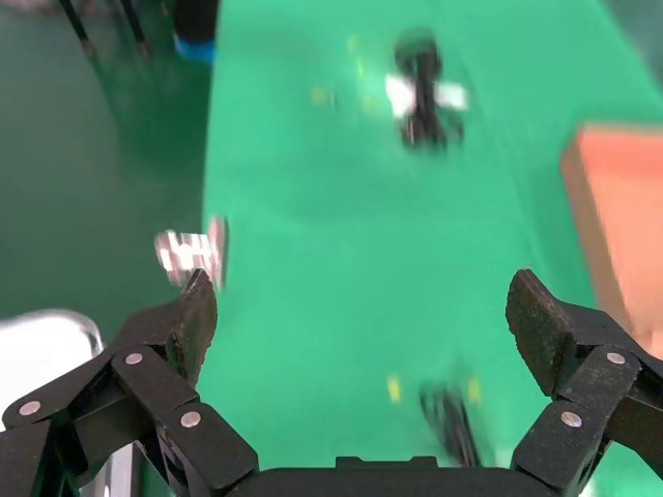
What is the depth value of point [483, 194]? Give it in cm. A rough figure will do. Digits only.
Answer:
50
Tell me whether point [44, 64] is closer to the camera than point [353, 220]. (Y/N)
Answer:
N
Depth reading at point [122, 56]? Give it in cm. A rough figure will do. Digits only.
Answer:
155
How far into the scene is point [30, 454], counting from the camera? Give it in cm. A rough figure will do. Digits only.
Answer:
7
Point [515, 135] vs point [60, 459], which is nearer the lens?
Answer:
point [60, 459]
